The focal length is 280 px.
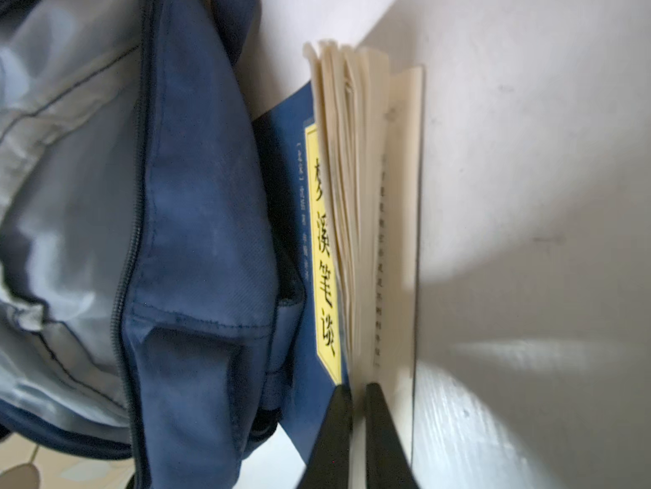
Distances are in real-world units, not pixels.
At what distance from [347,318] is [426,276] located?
0.030m

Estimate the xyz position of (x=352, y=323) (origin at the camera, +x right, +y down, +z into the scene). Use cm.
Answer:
(1.0, 2.5, 9.7)

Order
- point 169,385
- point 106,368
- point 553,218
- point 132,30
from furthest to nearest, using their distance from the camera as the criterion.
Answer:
point 106,368, point 132,30, point 169,385, point 553,218

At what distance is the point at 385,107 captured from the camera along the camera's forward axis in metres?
0.090

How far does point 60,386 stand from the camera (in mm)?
163

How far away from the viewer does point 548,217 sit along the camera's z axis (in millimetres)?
63

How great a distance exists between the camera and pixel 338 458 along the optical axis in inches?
2.62

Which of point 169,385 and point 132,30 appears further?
point 132,30

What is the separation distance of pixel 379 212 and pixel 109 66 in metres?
0.146

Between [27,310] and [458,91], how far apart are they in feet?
0.673

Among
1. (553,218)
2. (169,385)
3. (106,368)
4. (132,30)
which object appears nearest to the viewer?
(553,218)

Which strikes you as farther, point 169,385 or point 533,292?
point 169,385

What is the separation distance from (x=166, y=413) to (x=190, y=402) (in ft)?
0.035

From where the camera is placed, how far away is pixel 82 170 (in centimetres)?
14.6

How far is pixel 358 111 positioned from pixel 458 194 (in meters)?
0.039

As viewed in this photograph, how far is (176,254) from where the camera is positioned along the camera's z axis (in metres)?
0.127

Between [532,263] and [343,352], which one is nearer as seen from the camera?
[532,263]

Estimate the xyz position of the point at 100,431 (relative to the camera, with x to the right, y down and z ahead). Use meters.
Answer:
(-0.127, 0.099, 0.176)

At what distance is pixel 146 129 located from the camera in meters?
0.126

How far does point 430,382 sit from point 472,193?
0.207 feet

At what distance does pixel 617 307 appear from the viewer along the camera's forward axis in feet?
0.182

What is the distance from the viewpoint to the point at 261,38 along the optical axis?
160mm

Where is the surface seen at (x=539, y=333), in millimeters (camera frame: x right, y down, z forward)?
(56, 21, 68)
